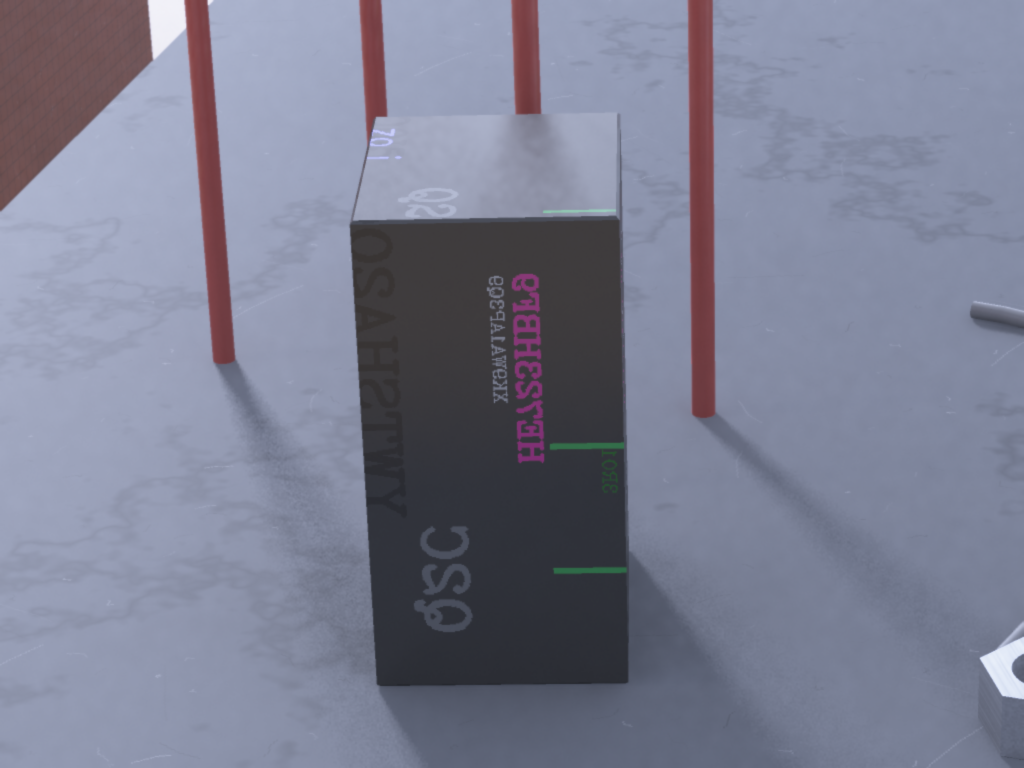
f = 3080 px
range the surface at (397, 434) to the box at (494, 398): 1 in
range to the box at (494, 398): 29 in
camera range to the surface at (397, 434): 30 in
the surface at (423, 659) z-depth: 31 in
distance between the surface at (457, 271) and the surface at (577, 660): 4 in
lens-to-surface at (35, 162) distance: 88 in
